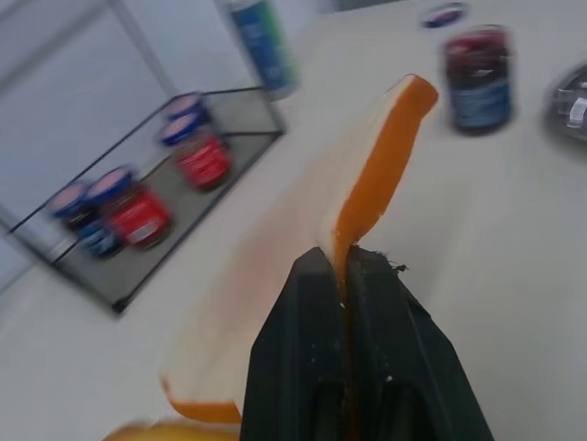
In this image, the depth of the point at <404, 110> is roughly 3.9 inches.
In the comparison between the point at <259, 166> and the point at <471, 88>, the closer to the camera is the point at <471, 88>.
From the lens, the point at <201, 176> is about 17.9 inches away.
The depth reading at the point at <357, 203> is 3.7 inches.
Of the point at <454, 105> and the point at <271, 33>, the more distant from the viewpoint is the point at <271, 33>.
